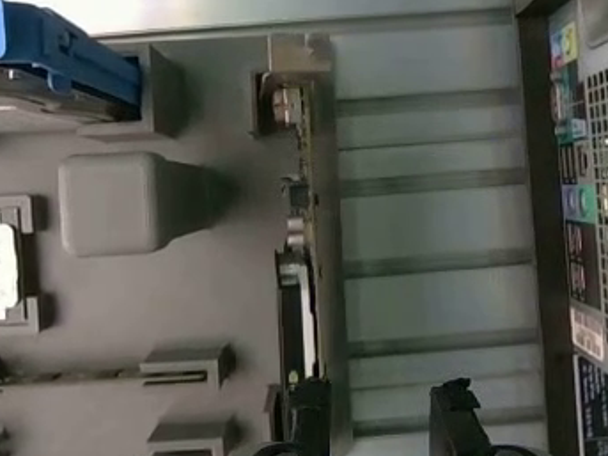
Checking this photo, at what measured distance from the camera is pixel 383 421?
0.350 meters

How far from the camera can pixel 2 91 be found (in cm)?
20.9

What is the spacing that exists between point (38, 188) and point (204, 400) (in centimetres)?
12.9

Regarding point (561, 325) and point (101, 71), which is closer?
point (101, 71)

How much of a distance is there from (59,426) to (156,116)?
0.527 feet

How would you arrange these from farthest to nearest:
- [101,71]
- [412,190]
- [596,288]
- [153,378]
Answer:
[412,190] > [153,378] > [596,288] > [101,71]

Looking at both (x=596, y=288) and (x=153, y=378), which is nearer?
(x=596, y=288)

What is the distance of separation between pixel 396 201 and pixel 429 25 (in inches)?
3.46

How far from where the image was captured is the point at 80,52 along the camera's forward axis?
0.228 m

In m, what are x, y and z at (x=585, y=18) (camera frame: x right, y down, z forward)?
(0.115, -0.085, 0.273)

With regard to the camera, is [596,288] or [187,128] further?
[187,128]

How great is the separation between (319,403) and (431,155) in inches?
8.69

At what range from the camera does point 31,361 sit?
13.66 inches

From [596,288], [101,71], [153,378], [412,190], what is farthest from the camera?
[412,190]

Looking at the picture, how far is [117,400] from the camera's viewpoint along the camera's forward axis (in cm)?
34.7

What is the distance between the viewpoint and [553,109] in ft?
1.021

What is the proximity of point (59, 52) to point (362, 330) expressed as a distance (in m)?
0.201

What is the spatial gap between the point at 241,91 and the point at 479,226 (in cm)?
13.3

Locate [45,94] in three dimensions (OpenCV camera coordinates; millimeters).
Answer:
(-81, -42, 220)

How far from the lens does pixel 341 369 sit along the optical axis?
343 mm

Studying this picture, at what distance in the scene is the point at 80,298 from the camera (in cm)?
34.4

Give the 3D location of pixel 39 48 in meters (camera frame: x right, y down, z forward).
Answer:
(-0.072, -0.049, 0.193)

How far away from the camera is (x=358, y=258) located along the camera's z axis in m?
0.345
